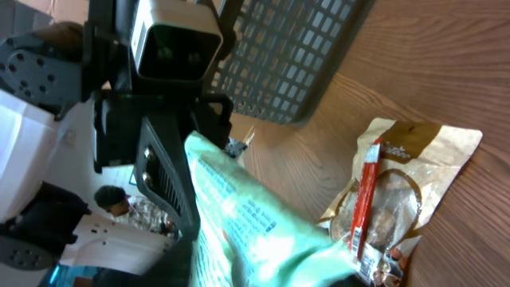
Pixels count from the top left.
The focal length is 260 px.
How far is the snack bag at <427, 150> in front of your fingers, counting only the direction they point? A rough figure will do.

Approximately 19 centimeters

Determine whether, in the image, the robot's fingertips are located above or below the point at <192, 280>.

Above

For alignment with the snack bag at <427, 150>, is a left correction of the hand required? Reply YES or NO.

NO

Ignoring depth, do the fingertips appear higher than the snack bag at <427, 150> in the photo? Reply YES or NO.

NO

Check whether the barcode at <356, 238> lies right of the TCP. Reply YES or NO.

YES

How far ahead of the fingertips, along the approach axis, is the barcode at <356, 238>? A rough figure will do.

Approximately 16 centimeters

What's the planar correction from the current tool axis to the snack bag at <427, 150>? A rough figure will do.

20 centimeters right, 6 centimeters down

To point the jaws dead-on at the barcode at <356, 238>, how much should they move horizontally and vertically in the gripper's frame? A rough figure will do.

12 centimeters right, 16 centimeters down

